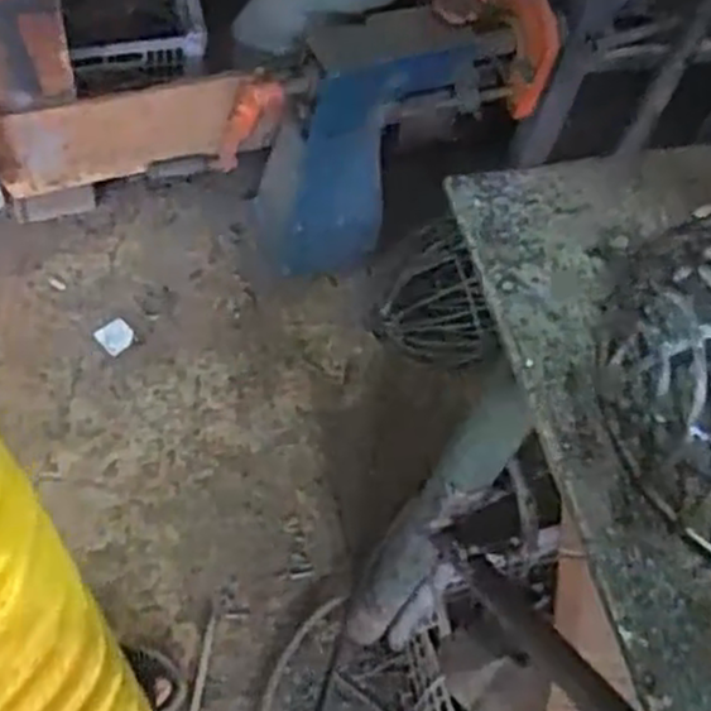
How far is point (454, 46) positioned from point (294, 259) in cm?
41.7

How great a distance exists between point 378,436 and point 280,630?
1.022ft

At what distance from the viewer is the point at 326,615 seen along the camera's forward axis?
135.4 centimetres

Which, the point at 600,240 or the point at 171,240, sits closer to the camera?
the point at 600,240

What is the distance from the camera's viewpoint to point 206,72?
4.917 ft

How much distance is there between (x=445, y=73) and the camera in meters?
1.365

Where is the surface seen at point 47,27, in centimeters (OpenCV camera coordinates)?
(-41.4, -44.1, 124.3)

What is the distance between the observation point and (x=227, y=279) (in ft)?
5.180

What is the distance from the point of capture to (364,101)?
1350 mm

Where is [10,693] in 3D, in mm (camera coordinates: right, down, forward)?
(-96, 92, 286)

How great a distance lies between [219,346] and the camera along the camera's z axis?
1584mm

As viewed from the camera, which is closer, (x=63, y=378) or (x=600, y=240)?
(x=600, y=240)

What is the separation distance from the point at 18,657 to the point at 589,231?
0.412 meters

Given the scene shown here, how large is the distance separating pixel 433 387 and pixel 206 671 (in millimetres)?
504

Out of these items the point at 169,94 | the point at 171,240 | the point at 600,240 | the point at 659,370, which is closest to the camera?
the point at 659,370

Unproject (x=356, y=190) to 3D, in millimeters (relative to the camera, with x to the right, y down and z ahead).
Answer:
(2, -263, 1502)

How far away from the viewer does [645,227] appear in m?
0.598

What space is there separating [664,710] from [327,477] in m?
1.007

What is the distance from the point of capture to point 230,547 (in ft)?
4.599

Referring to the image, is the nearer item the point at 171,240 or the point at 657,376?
the point at 657,376

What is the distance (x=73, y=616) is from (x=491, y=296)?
0.312 metres

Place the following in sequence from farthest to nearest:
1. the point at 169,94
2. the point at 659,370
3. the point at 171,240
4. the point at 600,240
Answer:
the point at 171,240
the point at 169,94
the point at 600,240
the point at 659,370

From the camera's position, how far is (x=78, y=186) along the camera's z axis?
5.007 feet
